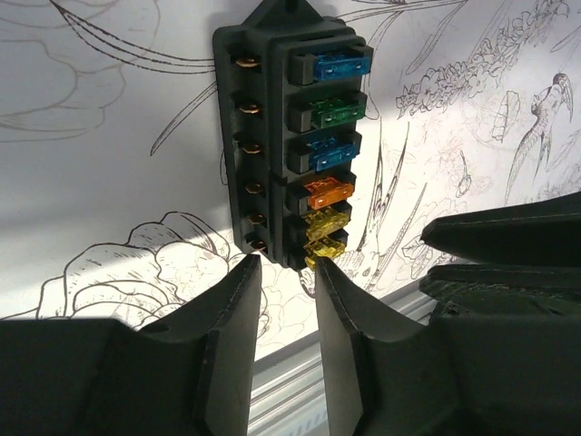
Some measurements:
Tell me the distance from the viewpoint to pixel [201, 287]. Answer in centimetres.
17.1 cm
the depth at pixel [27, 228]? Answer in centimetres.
11.2 cm
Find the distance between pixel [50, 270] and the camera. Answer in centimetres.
12.3 cm
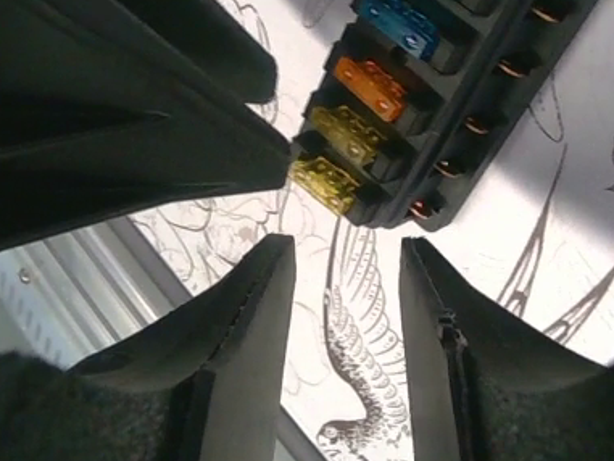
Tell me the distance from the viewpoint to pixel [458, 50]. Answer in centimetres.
13.1 cm
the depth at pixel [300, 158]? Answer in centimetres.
17.0 cm
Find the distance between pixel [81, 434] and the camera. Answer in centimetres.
4.3 cm
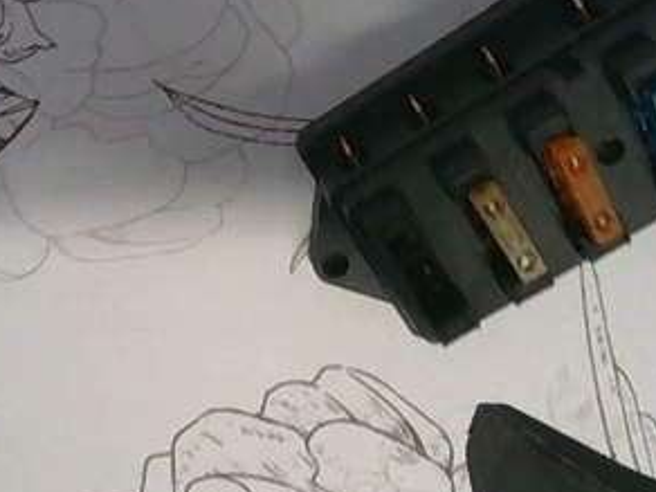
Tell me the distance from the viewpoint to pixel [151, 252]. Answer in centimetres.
18.7 cm
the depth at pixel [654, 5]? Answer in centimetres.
15.7 cm
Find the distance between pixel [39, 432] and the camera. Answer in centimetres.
19.9 cm
